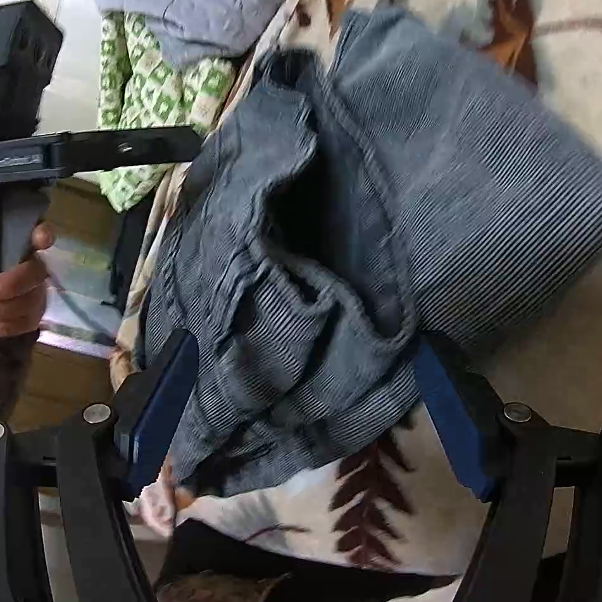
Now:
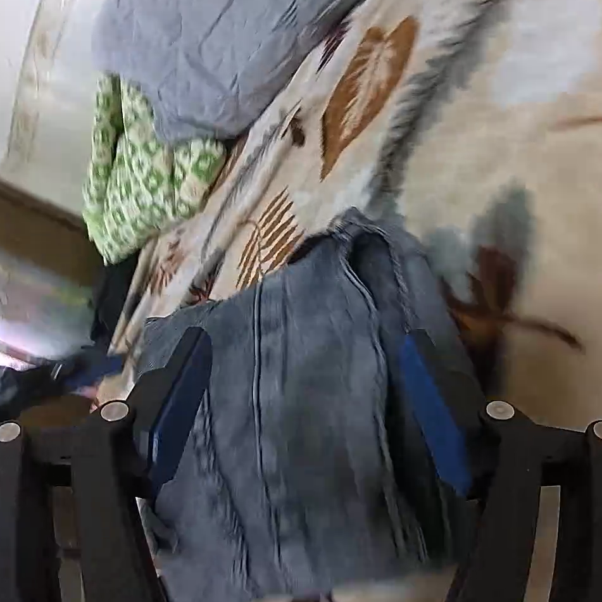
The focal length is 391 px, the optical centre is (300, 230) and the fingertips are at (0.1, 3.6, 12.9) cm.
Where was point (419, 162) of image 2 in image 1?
out of view
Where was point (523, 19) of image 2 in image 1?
out of view
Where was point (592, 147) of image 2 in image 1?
out of view
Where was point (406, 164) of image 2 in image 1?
out of view
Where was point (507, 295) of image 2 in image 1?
[530, 17]
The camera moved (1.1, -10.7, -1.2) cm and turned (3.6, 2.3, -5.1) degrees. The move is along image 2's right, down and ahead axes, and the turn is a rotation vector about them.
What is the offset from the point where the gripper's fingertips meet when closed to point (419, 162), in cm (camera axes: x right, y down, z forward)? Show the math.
In image 1: out of view, so can't triangulate
Depth ~ 24.6 cm
Right of the camera ~ 7.8 cm
Down from the camera ~ -4.5 cm
Offset = (right, down, depth) - fingertips = (7.8, -4.5, 24.6) - (0.1, 3.6, 12.9) = (7.7, -8.1, 11.7) cm
Between the fingers? no
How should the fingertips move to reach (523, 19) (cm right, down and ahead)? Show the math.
In image 1: out of view, so can't triangulate
Depth ~ 20.4 cm
Right of the camera ~ 15.1 cm
Down from the camera ~ -14.3 cm
Offset = (right, down, depth) - fingertips = (15.1, -14.3, 20.4) - (0.1, 3.6, 12.9) = (15.0, -17.9, 7.5) cm
Between the fingers? no
